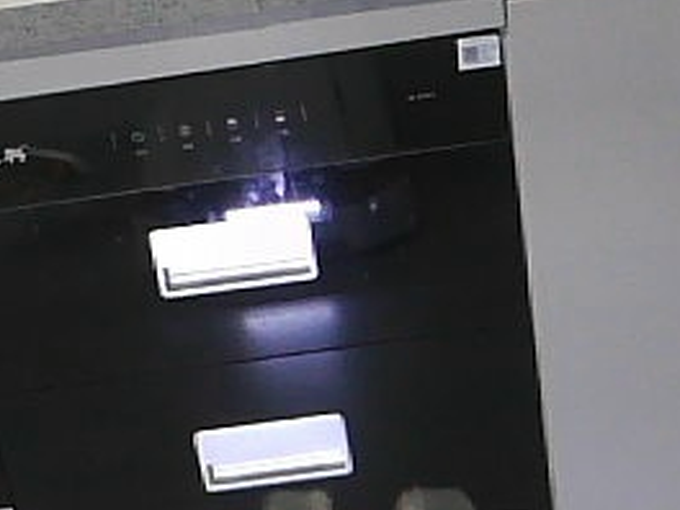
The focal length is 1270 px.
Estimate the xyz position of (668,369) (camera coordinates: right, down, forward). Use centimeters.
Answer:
(34.4, 12.0, 133.2)

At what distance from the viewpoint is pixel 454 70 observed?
121.6 cm

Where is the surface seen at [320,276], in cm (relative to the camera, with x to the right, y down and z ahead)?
(-2.0, 2.3, 130.1)

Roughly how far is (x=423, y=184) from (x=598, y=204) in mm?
175

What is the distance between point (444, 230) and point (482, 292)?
0.079 metres

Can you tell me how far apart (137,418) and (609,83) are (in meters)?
0.602

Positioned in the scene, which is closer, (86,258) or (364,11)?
(364,11)

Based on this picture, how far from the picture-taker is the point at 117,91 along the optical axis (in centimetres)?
123.0

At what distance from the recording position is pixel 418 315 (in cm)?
131.5

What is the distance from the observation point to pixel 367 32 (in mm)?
1202

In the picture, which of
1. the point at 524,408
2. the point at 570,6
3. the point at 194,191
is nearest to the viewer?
the point at 570,6

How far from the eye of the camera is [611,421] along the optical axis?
4.458ft

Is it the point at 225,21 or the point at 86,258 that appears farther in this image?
the point at 86,258

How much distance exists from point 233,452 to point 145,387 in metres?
0.120

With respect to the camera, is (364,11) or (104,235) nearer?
(364,11)

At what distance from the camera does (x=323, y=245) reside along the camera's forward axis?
1288mm

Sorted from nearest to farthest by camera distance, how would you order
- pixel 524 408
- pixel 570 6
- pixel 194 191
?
pixel 570 6 < pixel 194 191 < pixel 524 408

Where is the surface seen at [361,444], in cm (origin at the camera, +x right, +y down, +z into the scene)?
(2.3, 20.5, 137.8)

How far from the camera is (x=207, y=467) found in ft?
4.568

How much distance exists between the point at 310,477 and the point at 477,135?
427mm

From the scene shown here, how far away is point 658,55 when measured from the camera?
119.9cm

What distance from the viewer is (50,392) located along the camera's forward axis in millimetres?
1359

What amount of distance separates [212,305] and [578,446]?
0.421m
